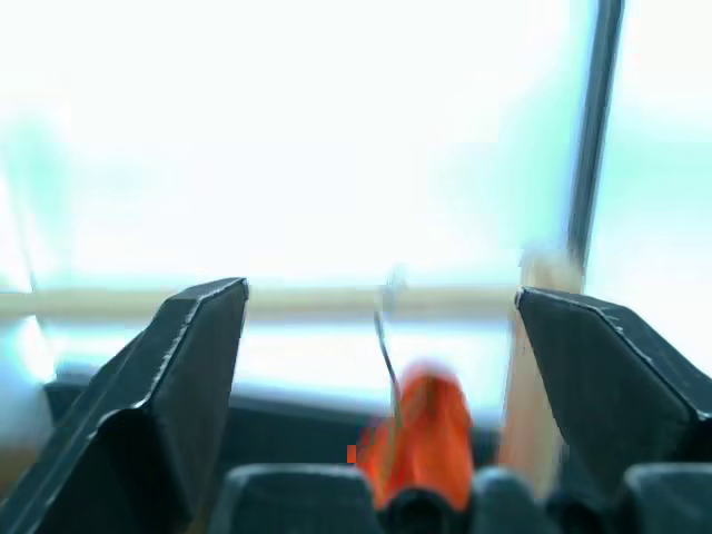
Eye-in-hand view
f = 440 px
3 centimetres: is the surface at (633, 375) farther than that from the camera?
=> Yes.
